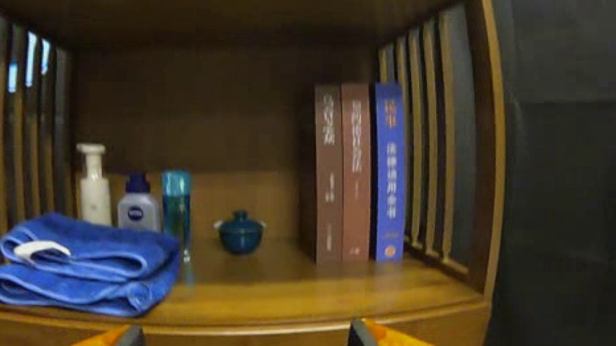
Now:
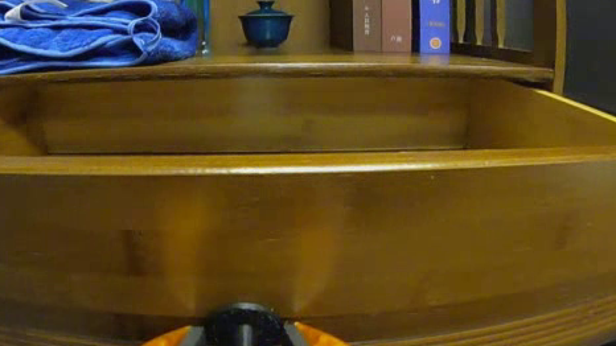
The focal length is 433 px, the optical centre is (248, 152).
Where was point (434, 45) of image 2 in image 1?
[388, 253]
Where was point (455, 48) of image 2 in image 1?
[407, 252]
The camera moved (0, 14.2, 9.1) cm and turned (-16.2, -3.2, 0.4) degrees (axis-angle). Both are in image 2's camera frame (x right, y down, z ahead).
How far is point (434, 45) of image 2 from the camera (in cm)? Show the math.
In image 1: (388, 253)
Lens distortion: too large to triangulate
Depth by eye ~ 47.0 cm
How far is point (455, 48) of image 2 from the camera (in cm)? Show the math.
In image 1: (407, 252)
Lens distortion: too large to triangulate
Depth by eye ~ 47.9 cm
